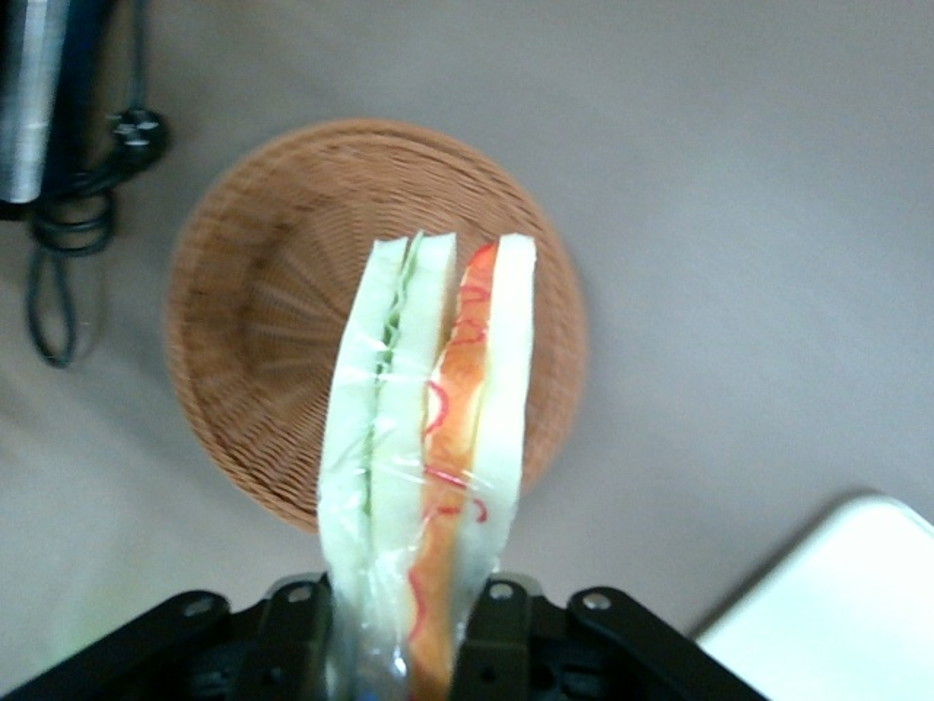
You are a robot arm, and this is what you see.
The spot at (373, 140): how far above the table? It's 0.049 m up.
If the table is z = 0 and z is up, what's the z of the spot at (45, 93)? It's 0.090 m up.
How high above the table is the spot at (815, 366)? Its height is 0.000 m.
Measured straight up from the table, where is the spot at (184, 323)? Its height is 0.055 m.
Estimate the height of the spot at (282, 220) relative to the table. It's 0.020 m up.
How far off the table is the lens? It's 0.420 m up.
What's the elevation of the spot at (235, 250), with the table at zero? Its height is 0.033 m.
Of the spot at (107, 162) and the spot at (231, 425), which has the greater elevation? It's the spot at (231, 425).
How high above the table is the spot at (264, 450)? It's 0.037 m up.
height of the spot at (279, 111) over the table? Its height is 0.000 m.
